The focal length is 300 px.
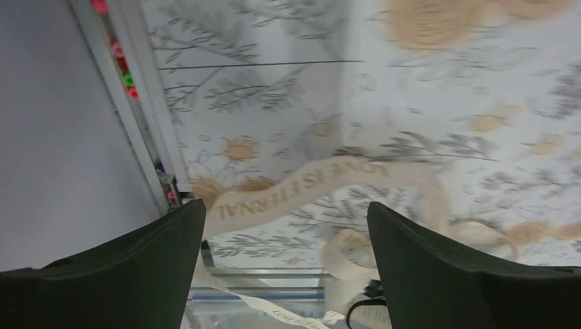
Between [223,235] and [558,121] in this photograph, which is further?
[223,235]

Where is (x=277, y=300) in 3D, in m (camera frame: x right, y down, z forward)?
(-0.016, 0.144, 0.318)

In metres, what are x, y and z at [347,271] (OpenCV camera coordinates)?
(0.046, 0.087, 0.247)

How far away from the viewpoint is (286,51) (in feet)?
0.442

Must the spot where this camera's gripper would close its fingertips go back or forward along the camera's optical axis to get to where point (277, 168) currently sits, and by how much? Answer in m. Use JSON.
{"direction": "forward", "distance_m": 0.036}

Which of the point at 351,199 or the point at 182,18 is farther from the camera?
the point at 351,199

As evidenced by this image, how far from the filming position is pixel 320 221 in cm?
22.5

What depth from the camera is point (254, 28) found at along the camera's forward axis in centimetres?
12.7

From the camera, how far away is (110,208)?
7.73 inches

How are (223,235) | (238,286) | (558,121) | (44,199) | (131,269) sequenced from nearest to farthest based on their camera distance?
(131,269) < (44,199) < (558,121) < (223,235) < (238,286)

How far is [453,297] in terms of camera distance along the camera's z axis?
0.237 feet

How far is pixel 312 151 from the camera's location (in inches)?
6.95

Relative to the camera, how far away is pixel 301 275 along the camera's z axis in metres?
0.286

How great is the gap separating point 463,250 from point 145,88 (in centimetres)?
15.3

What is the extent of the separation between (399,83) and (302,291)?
9.48 inches

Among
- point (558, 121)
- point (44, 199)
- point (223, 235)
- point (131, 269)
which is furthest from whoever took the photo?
point (223, 235)

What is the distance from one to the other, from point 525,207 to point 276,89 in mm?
210

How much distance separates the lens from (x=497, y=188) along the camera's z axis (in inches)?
8.03

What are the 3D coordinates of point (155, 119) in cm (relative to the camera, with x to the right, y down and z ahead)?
(-7.5, -2.6, 16.1)

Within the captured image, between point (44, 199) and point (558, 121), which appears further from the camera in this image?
point (558, 121)

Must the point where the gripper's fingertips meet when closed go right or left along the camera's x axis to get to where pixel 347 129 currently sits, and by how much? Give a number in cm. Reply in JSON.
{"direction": "right", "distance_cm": 3.3}

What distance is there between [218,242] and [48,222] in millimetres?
120

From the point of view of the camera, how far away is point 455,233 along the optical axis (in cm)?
22.9

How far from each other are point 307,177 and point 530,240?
21.6cm

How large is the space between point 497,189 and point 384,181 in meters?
0.087

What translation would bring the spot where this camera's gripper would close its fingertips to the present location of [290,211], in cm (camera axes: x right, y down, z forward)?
(0.1, 1.0, 4.7)

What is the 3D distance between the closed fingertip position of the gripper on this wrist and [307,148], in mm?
41
